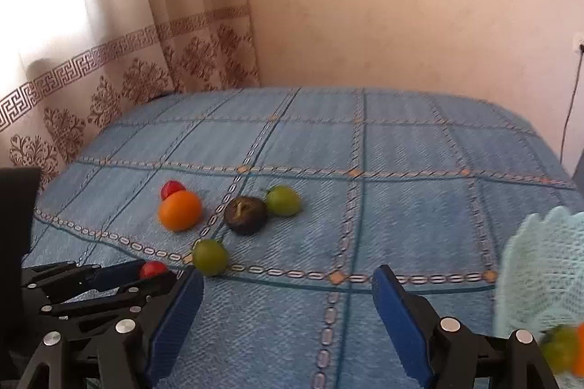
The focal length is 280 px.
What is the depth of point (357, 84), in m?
1.061
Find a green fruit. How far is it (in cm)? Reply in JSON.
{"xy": [209, 253], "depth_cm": 20.4}
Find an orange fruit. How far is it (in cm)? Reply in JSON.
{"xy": [181, 208], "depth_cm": 24.3}
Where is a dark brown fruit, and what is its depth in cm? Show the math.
Position in the image: (247, 214)
Endpoints: (223, 215), (267, 215)
Size in the image = 267 - 223 = 44 px
Actual size ≈ 3.8 cm
Depth = focal length × actual size / size in the image = 280 × 3.8 / 44 = 24.2 cm
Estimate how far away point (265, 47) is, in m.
1.063
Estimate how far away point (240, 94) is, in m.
0.523
